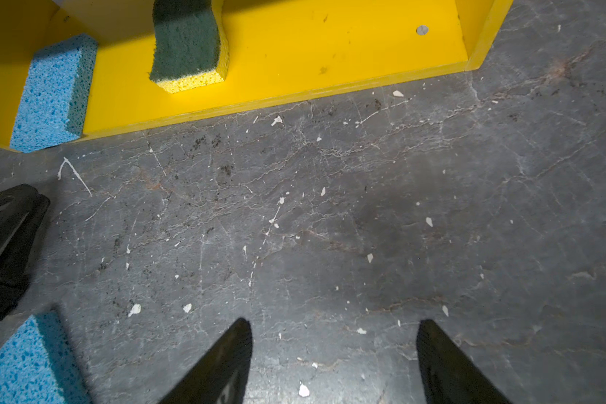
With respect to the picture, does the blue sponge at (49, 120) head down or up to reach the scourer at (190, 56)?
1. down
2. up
2
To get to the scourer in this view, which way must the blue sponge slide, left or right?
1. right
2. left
1
